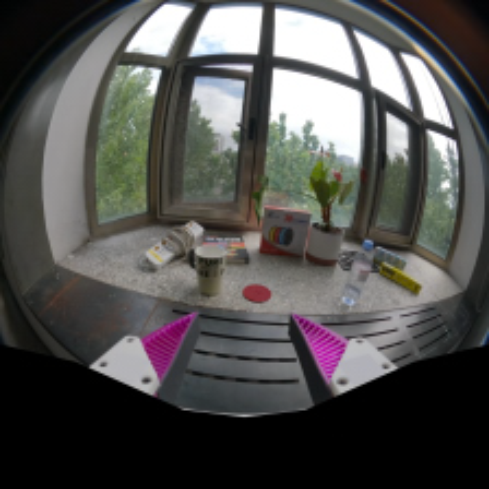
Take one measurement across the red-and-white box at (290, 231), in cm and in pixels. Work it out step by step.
True size ≈ 20.7 cm
Edges: (262, 228), (307, 234)
Apparent size = sqrt((307 - 262)^2 + (234 - 228)^2) = 45 px
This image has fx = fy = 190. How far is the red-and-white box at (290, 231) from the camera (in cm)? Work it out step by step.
Depth = focal length * true size / apparent size = 190 * 20.7 / 45 = 87.4 cm
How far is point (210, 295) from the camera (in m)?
0.551
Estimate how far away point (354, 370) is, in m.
0.065
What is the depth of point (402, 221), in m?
1.086
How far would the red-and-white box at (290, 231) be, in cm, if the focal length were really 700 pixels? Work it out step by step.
Depth = focal length * true size / apparent size = 700 * 20.7 / 45 = 322.0 cm
